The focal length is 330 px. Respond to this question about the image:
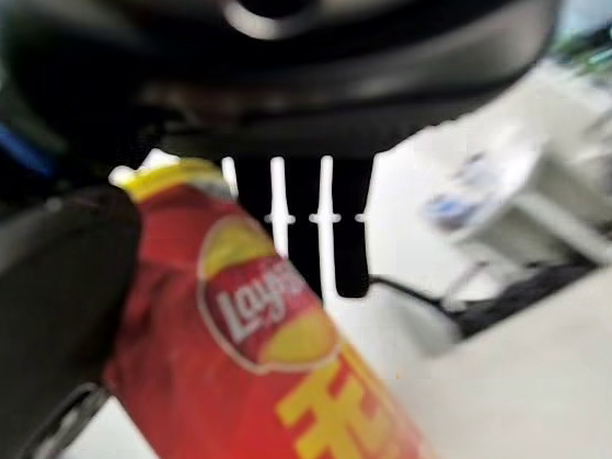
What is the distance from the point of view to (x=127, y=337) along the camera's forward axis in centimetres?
6.6

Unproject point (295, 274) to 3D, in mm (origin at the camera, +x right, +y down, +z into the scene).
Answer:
(-3, 12, 87)

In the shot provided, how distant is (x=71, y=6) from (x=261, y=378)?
6.8 centimetres

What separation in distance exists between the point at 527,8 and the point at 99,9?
0.187 feet

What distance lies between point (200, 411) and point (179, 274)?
0.03 metres

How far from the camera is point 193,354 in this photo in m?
0.07

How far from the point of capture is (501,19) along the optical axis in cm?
4.7

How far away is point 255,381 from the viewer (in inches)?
2.62

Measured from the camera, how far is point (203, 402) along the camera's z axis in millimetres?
64

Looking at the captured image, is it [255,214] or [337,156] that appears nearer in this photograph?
[337,156]

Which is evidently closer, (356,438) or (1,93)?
(1,93)

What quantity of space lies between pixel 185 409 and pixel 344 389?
3.4 cm

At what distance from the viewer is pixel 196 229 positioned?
7.4 cm

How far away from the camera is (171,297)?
0.219 feet

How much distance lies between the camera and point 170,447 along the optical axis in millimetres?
64

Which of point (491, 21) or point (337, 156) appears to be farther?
point (337, 156)

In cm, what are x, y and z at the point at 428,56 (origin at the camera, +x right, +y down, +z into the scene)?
(1.7, -2.5, 4.9)

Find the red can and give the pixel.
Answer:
(270, 374)
